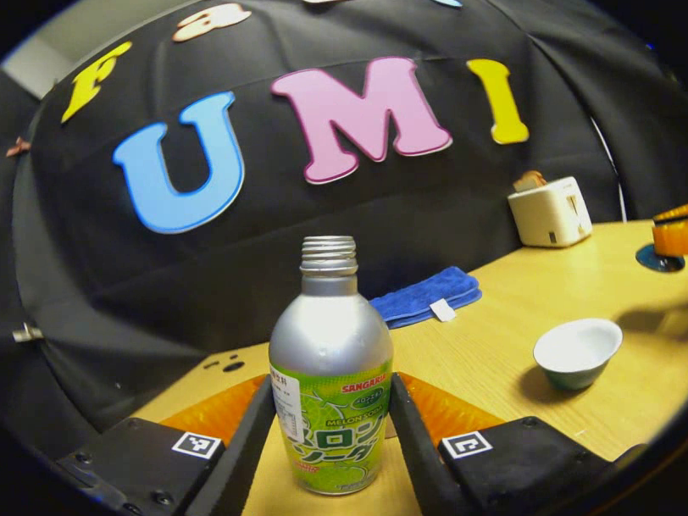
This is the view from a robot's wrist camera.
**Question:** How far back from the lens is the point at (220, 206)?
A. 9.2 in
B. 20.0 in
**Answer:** B.

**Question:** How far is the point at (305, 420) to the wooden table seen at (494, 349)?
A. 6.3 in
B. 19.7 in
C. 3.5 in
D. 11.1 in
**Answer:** D.

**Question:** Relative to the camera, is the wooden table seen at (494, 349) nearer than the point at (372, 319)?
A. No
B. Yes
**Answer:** A.

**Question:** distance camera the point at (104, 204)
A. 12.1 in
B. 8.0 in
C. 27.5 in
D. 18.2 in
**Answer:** D.

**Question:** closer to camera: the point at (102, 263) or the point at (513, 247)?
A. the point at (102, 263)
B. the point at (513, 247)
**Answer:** A.

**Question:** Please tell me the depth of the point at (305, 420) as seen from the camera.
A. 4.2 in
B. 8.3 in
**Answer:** A.

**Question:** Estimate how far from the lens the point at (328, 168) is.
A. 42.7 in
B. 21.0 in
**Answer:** B.

